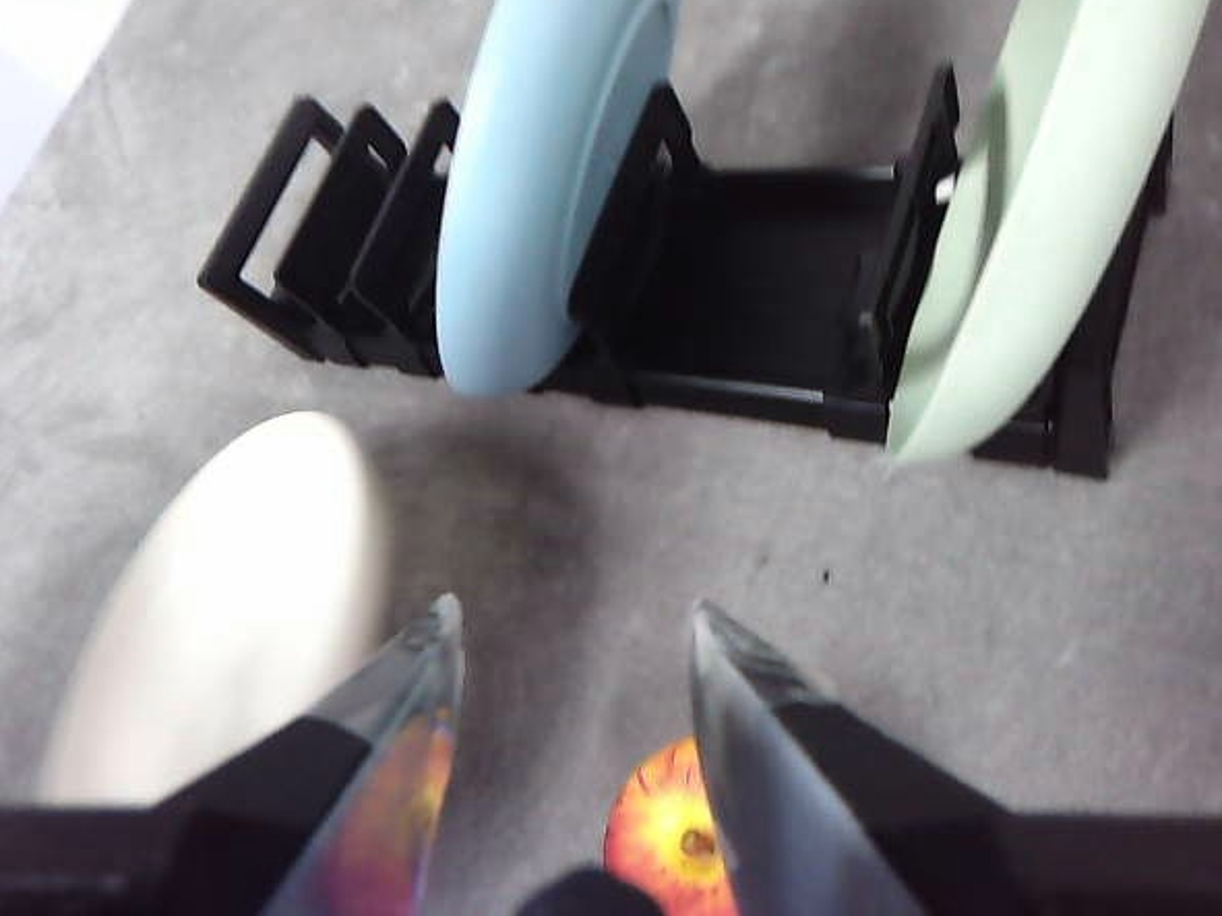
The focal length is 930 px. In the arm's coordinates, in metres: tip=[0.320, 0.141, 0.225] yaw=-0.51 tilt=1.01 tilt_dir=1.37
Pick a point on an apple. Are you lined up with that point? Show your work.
Apple: at (675, 836)
Spot straight below the gripper: (853, 864)
Offset right in the picture ≈ -0.038 m
Offset up in the picture ≈ 0.000 m
Picture right, in the arm's axes = (cos(yaw), sin(yaw)) = (cos(-0.51), sin(-0.51)) = (0.873, -0.488)
Picture up, in the arm's axes = (-sin(yaw), cos(yaw)) = (0.488, 0.873)
Move = offset right × picture right + offset up × picture up = -0.038 × (0.873, -0.488) + 0.000 × (0.488, 0.873) = (-0.033, 0.019) m
Target = tip + move = (0.320, 0.141) + (-0.033, 0.019) = (0.287, 0.160) m
Length of the move = √((-0.033)² + 0.019²) = 0.038 m
Lined up (within 0.02 m)? 0.038 ≥ 0.02, so no
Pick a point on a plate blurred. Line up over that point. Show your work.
Plate blurred: at (232, 600)
Spot straight below the gripper: (853, 864)
Offset right in the picture ≈ -0.242 m
Offset up in the picture ≈ 0.113 m
Picture right, in the arm's axes = (cos(yaw), sin(yaw)) = (cos(-0.51), sin(-0.51)) = (0.873, -0.488)
Picture up, in the arm's axes = (-sin(yaw), cos(yaw)) = (0.488, 0.873)
Move = offset right × picture right + offset up × picture up = -0.242 × (0.873, -0.488) + 0.113 × (0.488, 0.873) = (-0.156, 0.217) m
Target = tip + move = (0.320, 0.141) + (-0.156, 0.217) = (0.164, 0.358) m
Length of the move = √((-0.156)² + 0.217²) = 0.267 m
Lined up already (within 0.02 m)? 0.267 ≥ 0.02, so no
